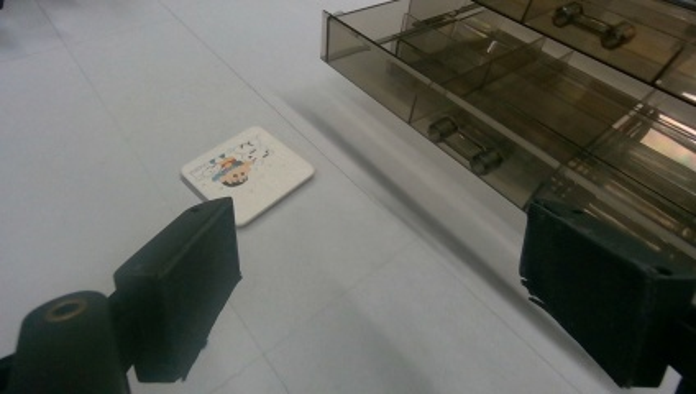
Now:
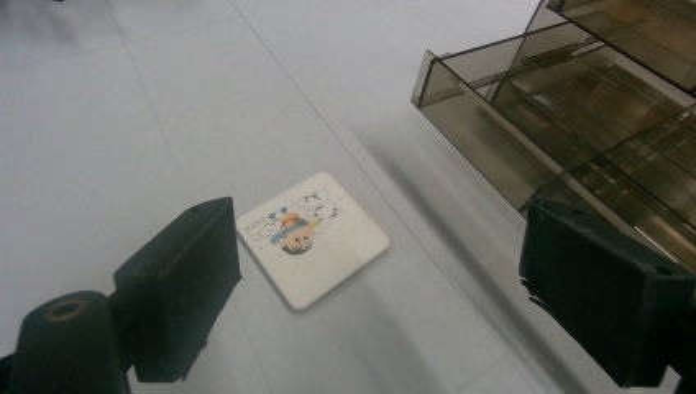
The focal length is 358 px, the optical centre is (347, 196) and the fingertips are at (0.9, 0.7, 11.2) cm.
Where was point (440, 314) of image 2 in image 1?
[360, 218]
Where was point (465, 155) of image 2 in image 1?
[379, 101]
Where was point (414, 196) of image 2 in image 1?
[334, 137]
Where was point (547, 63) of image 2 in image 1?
[436, 24]
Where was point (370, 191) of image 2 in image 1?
[296, 137]
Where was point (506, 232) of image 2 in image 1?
[413, 156]
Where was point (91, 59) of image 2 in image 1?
[34, 61]
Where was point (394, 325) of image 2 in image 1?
[322, 229]
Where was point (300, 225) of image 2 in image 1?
[237, 165]
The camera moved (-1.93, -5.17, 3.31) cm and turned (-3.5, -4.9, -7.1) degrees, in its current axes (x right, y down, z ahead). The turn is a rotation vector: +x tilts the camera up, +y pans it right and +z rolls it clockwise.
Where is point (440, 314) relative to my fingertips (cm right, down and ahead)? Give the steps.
Match in image 1: (360, 218)
Lens distortion: small
Without the rotation = (360, 218) rotated by (3.5, 4.9, 7.1) degrees = (389, 200)
Shift in y = 200 - 314 = -114 px
Pixels from centre = 200 - 196 = 4 px
Depth = (focal length * move down - pixels from centre * move ahead) / shift = (358 * (-5.17) - 4 * 3.31) / (-114) = (-1850.86 - 13.24) / (-114) = -1864.1 / (-114) = 16.4 cm
Right of the camera = (x - centre x) * depth / focal length = (440 - 347) * 16.4 / 358 = 4.3 cm
Down from the camera = (y - centre y) * depth / focal length = (314 - 196) * 16.4 / 358 = 5.4 cm
Offset = (right, down, depth) - fingertips = (4.3, 5.4, 16.4) - (0.9, 0.7, 11.2) = (3.4, 4.7, 5.2) cm
Between the fingers? no
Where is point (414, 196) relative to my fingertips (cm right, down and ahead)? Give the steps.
Match in image 1: (334, 137)
Lens distortion: small
Without the rotation = (334, 137) rotated by (3.5, 4.9, 7.1) degrees = (373, 115)
Shift in y = 115 - 196 = -81 px
Pixels from centre = 115 - 196 = -81 px
Depth = (focal length * move down - pixels from centre * move ahead) / shift = (358 * (-5.17) - (-81) * 3.31) / (-81) = (-1850.86 - (-268.11)) / (-81) = -1582.75 / (-81) = 19.5 cm
Right of the camera = (x - centre x) * depth / focal length = (414 - 347) * 19.5 / 358 = 3.6 cm
Down from the camera = (y - centre y) * depth / focal length = (196 - 196) * 19.5 / 358 = 0.0 cm
Offset = (right, down, depth) - fingertips = (3.6, 0.0, 19.5) - (0.9, 0.7, 11.2) = (2.7, -0.7, 8.3) cm
Between the fingers? no
